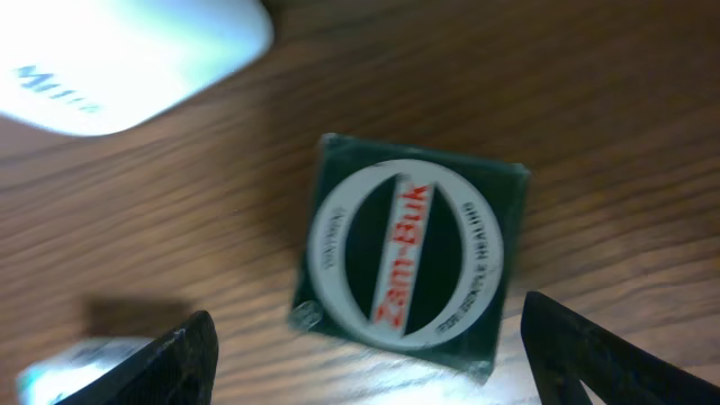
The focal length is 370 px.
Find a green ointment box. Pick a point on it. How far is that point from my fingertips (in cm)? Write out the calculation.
Where the fingertips would meet: at (356, 335), depth: about 9.5 cm
Green ointment box: at (406, 268), depth: about 10.5 cm
Ahead = object depth - fingertip depth = 10.5 - 9.5 = 1.0 cm
Right of the fingertips: about 1.4 cm
Down from the fingertips: about -1.6 cm
Total distance = sqrt(ahead^2 + right^2 + down^2) = sqrt(1.0^2 + 1.4^2 + (-1.6)^2) = 2.3 cm
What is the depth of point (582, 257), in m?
0.123
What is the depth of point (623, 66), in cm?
12.1
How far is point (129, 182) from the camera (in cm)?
15.0
